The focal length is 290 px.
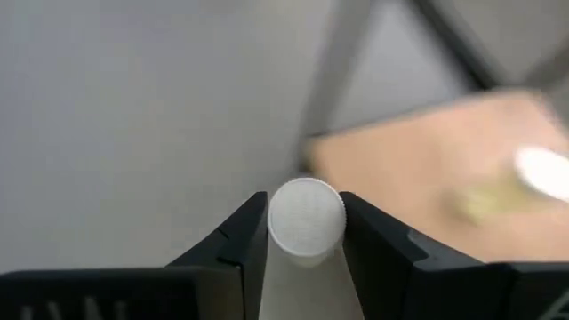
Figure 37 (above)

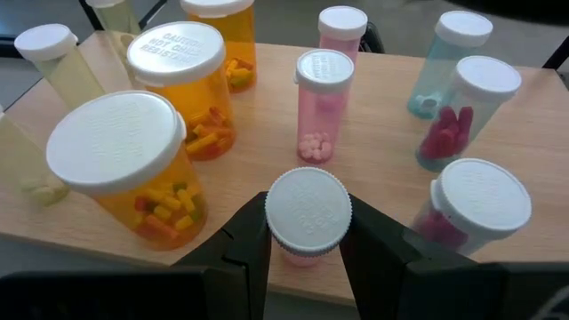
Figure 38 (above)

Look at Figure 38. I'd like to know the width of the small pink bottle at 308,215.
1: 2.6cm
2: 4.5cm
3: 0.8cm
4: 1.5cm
1: 2.6cm

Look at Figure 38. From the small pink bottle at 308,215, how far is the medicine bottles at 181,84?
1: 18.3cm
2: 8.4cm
2: 8.4cm

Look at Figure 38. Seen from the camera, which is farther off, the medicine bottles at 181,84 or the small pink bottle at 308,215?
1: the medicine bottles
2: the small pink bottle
1: the medicine bottles

